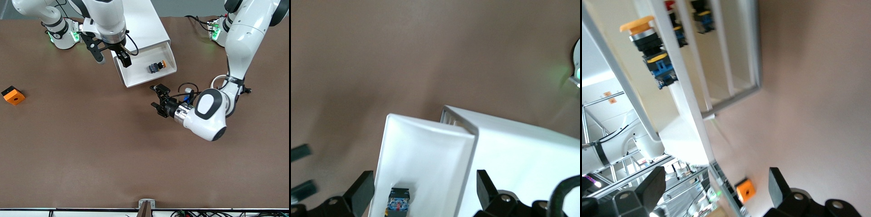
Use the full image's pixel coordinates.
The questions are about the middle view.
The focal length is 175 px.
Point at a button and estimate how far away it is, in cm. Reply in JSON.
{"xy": [399, 202], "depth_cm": 29.5}
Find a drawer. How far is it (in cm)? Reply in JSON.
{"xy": [426, 149], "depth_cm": 31.4}
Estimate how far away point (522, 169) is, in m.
0.270
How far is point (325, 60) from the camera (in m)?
0.454
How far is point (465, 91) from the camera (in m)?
0.524
